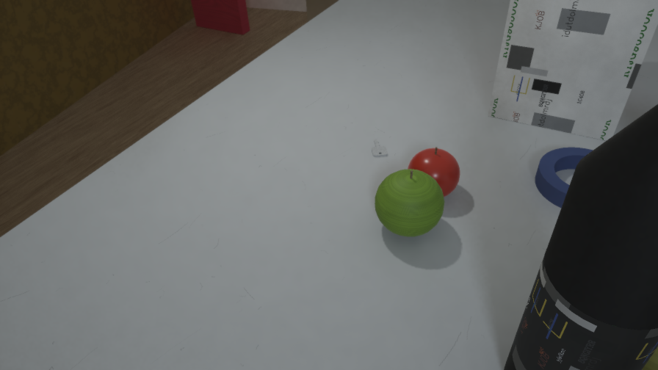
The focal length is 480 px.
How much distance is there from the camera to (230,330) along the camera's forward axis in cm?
49.1

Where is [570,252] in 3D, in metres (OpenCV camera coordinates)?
(0.152, 0.042, 0.302)

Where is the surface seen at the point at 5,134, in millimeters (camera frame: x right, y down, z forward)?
(-1536, -239, 2281)

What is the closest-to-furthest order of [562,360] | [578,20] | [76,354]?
[562,360] < [76,354] < [578,20]

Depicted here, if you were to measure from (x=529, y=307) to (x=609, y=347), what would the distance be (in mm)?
64

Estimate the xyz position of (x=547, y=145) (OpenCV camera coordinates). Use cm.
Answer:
(32.4, -5.8, 71.2)

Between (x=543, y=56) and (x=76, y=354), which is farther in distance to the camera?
(x=543, y=56)

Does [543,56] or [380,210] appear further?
[543,56]

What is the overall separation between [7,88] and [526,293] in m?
2.511

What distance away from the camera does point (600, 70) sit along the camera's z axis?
0.661 m

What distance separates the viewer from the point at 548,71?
69.4 cm

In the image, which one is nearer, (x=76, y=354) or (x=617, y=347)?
(x=617, y=347)

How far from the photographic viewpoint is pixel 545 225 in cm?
58.7

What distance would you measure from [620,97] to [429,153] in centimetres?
29.7

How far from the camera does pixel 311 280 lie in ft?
1.762

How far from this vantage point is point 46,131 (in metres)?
2.430

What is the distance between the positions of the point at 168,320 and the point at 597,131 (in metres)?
0.643

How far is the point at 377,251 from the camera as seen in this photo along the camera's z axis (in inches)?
22.27

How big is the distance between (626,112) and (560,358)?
58.0 centimetres

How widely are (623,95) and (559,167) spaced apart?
136mm

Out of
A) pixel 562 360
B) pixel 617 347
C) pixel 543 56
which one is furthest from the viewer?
pixel 543 56

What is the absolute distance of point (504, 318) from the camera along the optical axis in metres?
0.488

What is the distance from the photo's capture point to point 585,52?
65.6 cm
